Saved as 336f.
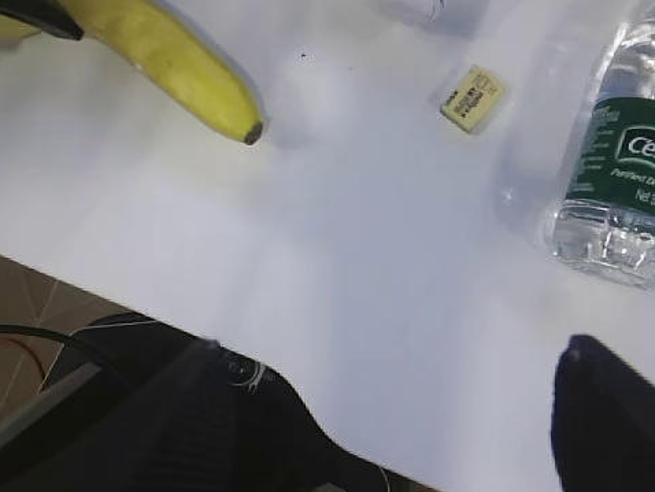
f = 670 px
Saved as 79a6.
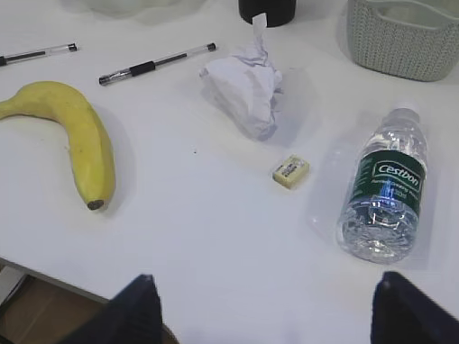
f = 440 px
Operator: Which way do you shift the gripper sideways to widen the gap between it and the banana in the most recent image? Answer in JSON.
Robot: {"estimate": "right"}
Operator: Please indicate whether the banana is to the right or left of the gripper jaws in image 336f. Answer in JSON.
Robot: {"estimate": "left"}
